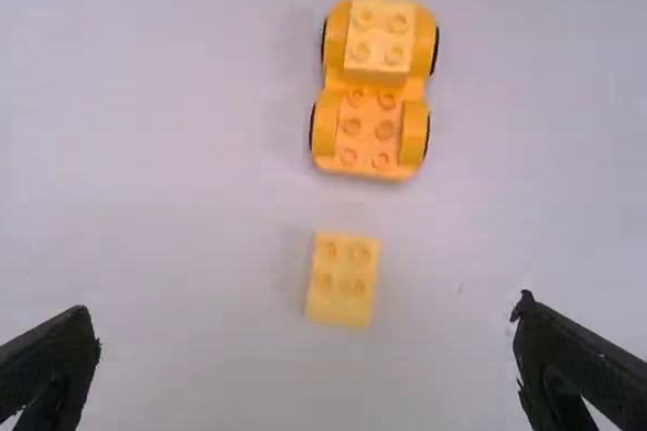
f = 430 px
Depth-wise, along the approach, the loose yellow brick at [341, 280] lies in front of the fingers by 9.5 cm.
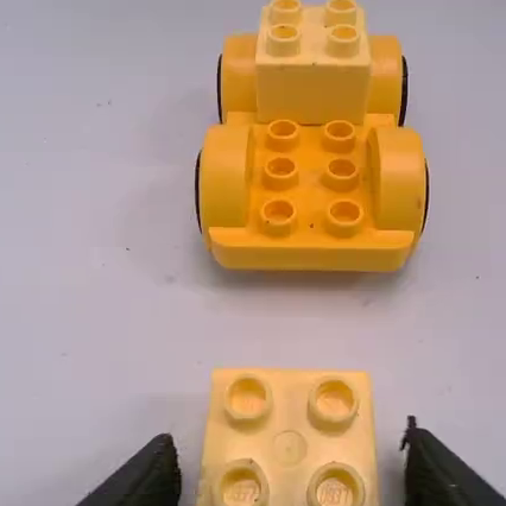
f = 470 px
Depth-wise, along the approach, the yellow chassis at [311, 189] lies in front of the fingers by 4.9 cm.
